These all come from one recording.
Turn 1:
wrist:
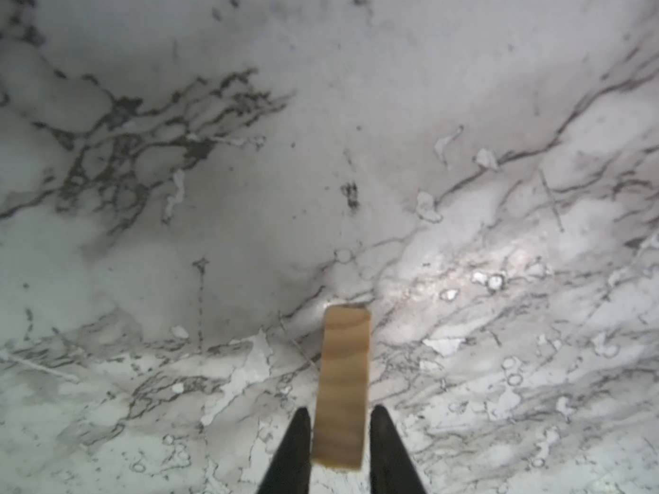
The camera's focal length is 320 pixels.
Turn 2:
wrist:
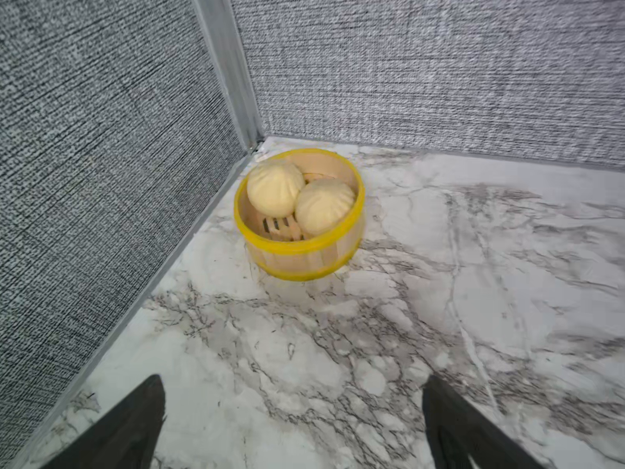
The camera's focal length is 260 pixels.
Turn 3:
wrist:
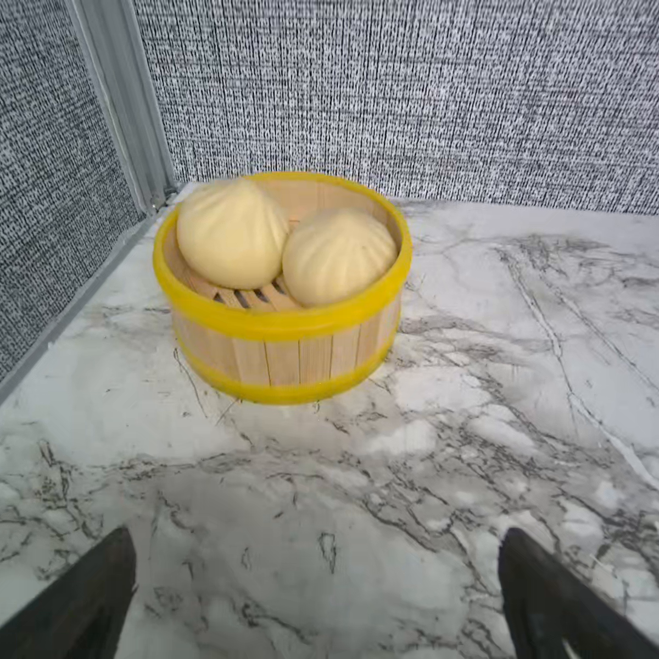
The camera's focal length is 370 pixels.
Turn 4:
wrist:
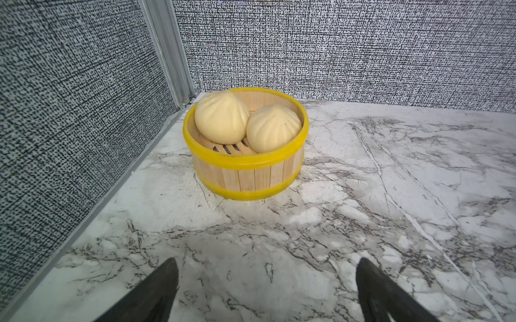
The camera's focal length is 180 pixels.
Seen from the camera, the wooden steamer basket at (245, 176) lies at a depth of 7.7 inches.
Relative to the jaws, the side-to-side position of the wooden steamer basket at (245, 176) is 0.8 inches to the left.
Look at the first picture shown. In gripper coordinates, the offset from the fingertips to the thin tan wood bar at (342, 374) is 0.1 inches to the right, 0.6 inches up and 0.2 inches forward.
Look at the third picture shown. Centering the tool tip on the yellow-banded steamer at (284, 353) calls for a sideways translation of 0.5 inches to the left.
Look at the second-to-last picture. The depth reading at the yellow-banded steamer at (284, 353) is 7.7 inches.
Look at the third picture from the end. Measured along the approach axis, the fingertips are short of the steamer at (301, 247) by 7.2 inches.
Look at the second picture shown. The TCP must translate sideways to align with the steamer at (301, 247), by 0.6 inches to the right.
